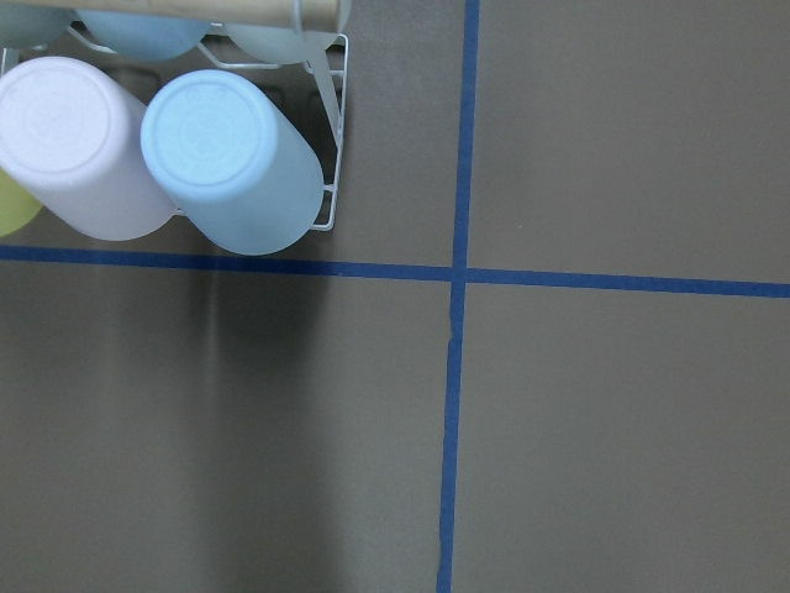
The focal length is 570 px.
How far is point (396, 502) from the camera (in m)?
0.391
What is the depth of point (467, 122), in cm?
39.8
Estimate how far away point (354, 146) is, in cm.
39.5
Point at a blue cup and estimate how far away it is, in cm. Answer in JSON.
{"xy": [235, 155], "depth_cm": 23.1}
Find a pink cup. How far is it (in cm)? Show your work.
Location: (80, 142)
Opposite edges: (39, 201), (131, 95)
Span in the image = √((131 − 39)² + (201 − 95)²) = 140 px
Physical span ≈ 5.9 cm
Distance = focal length × physical span / span in the image = 570 × 5.9 / 140 = 24.0 cm
